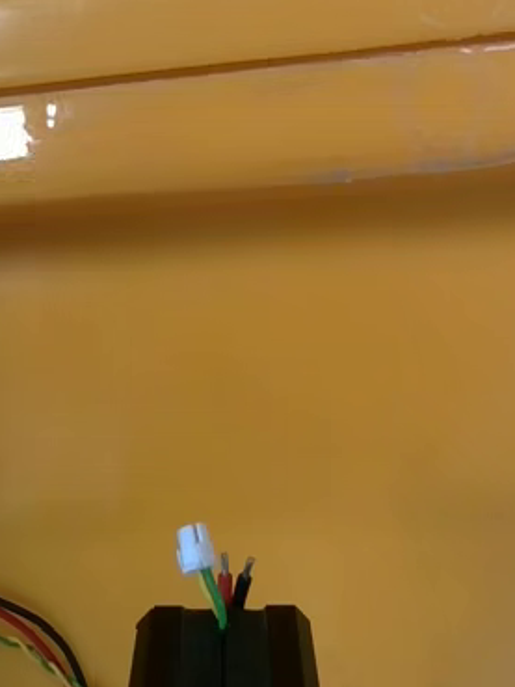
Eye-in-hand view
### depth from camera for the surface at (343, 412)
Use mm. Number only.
173

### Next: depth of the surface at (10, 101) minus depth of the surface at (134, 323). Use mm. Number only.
-72

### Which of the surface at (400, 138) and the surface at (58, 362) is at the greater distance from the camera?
surface at (58, 362)

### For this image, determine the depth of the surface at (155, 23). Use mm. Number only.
97

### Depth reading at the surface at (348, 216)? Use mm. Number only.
163

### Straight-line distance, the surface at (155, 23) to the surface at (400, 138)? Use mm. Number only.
37

